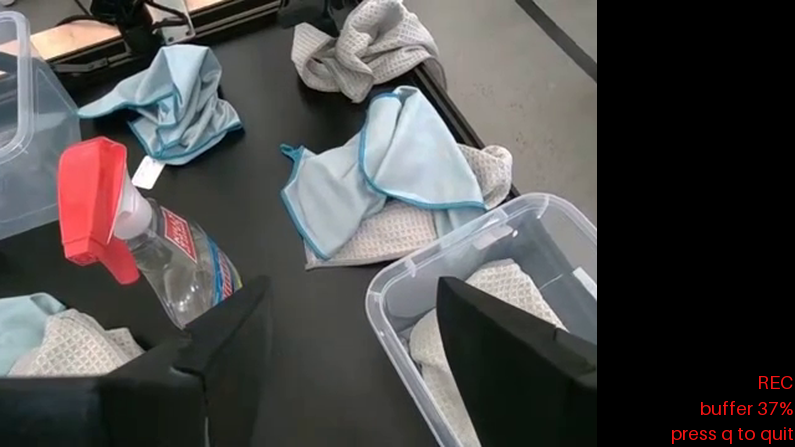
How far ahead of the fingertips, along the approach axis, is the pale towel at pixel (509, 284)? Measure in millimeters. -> 218 mm
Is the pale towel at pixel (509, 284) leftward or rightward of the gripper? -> right
